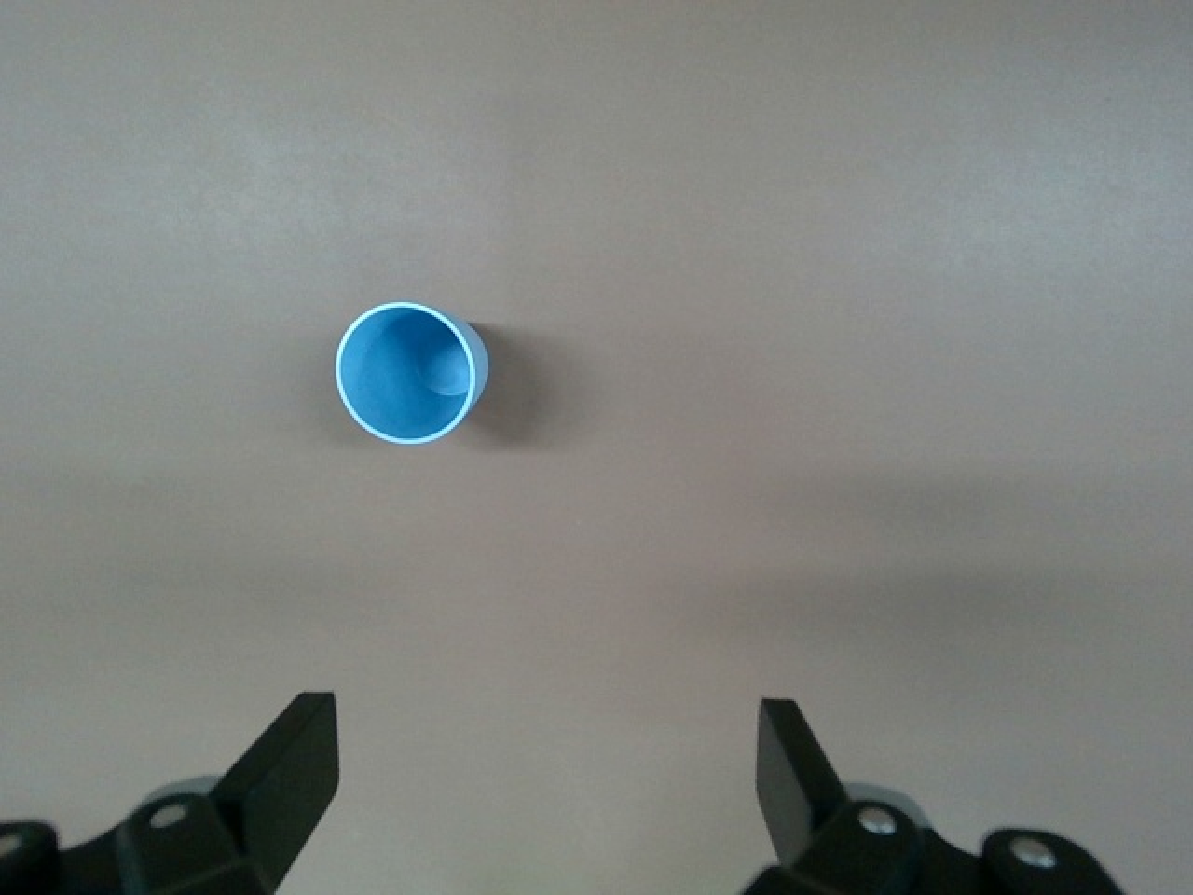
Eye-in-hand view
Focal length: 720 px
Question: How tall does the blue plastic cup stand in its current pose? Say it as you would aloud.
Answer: ten centimetres

